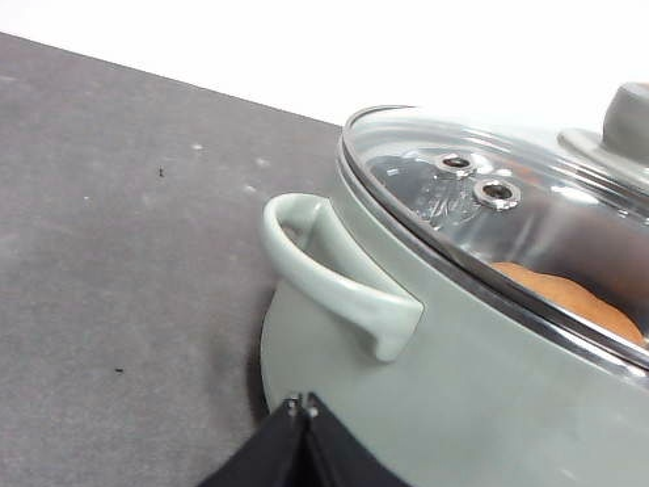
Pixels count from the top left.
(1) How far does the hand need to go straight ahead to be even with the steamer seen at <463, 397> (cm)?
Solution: 5.4 cm
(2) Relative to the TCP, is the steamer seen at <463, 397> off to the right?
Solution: yes
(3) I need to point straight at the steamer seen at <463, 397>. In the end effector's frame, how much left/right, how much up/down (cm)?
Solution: right 5.2 cm / down 2.8 cm
